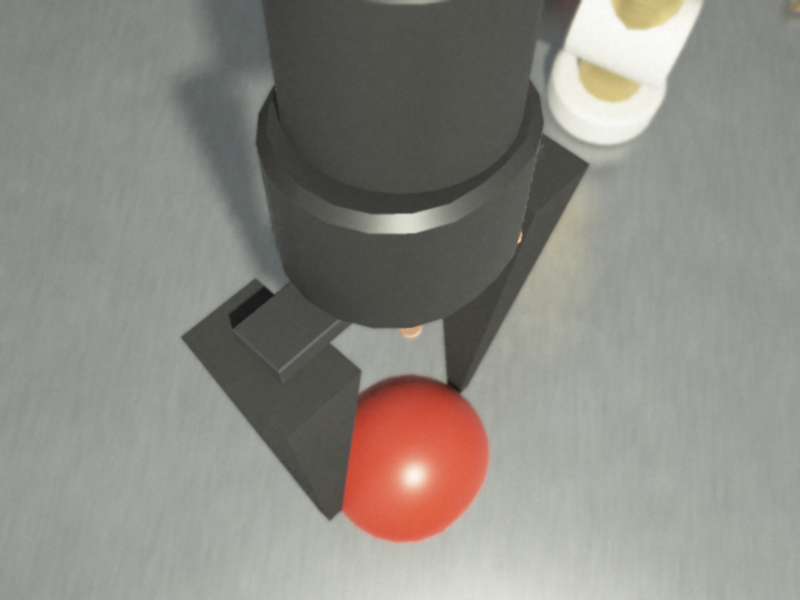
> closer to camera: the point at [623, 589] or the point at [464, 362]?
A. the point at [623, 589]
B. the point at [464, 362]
B.
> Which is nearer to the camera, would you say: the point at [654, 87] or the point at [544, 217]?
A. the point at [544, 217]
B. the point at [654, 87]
A.
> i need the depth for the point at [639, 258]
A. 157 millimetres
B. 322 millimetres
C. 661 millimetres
C.
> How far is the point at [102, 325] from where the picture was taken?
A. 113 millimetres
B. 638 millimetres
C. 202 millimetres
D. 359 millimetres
B.
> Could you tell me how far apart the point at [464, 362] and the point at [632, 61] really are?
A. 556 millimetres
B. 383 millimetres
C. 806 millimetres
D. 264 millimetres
B.
